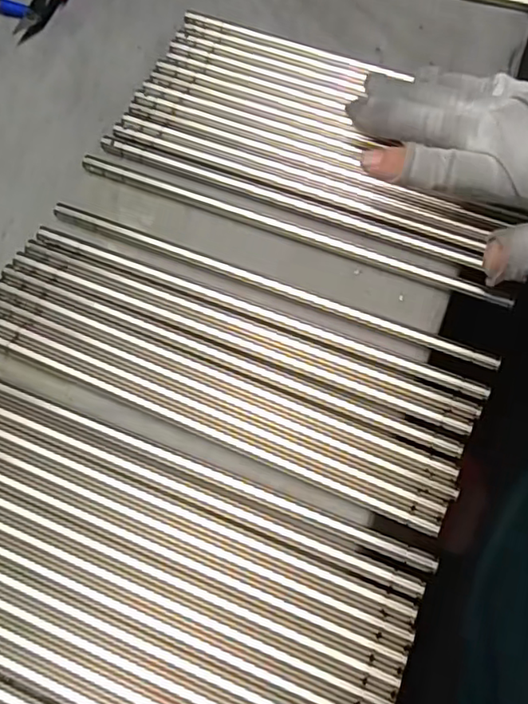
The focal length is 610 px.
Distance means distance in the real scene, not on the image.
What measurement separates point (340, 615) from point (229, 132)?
0.238m

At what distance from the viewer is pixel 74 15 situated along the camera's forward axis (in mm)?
355

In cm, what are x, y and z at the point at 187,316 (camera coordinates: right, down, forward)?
(-3.6, -1.8, 29.1)

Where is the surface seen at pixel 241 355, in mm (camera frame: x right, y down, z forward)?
(-10, 1, 283)

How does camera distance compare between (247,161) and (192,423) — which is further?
(247,161)

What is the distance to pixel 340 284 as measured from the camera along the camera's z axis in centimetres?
29.7

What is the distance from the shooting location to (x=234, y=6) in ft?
1.138

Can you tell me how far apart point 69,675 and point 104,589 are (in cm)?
3.0

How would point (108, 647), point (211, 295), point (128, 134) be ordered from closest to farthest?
point (108, 647) < point (211, 295) < point (128, 134)

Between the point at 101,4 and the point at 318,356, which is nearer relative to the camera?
the point at 318,356

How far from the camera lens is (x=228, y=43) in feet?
1.107

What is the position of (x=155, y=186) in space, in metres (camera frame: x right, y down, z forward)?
(-0.056, -0.087, 0.315)

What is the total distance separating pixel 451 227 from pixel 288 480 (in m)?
0.145

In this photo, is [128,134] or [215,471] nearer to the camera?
[215,471]

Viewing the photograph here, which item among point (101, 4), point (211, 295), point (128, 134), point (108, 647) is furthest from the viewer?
point (101, 4)

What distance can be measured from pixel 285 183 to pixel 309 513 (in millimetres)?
161

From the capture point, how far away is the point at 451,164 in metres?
0.259

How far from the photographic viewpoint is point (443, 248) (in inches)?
11.53

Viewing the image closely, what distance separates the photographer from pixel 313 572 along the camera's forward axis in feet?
0.832

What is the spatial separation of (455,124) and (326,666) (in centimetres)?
23.3

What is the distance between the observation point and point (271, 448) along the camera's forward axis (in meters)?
0.270

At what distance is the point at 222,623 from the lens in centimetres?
25.1

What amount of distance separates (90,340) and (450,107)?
0.667 ft
